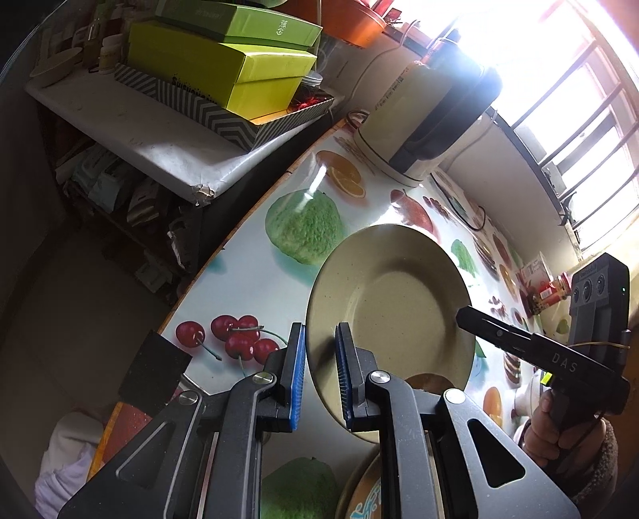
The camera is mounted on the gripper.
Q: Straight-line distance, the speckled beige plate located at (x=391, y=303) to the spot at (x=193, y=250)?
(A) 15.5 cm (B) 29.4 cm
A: B
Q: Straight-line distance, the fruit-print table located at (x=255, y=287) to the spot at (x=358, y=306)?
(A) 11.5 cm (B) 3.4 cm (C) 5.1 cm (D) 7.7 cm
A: D
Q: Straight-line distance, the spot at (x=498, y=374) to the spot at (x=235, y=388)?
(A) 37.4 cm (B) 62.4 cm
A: A
